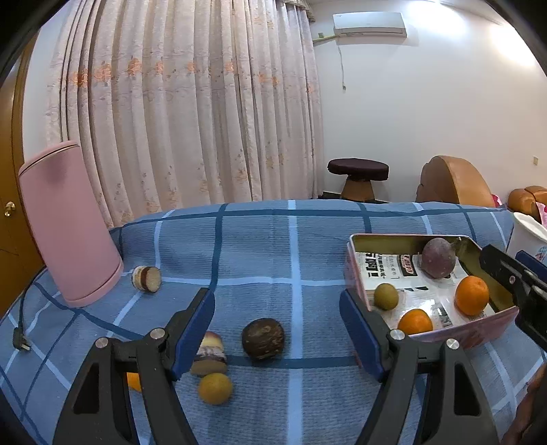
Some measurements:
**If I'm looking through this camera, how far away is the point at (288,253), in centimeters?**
27.6 centimetres

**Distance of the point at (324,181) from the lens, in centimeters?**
254.7 centimetres

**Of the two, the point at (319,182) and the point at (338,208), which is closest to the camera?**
The point at (338,208)

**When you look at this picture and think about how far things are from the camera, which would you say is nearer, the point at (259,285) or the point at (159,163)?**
The point at (259,285)

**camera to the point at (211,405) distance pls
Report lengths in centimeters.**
11.7 centimetres

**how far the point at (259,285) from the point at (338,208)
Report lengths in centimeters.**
15.4 centimetres

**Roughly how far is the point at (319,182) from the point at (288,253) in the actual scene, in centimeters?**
233.3 centimetres

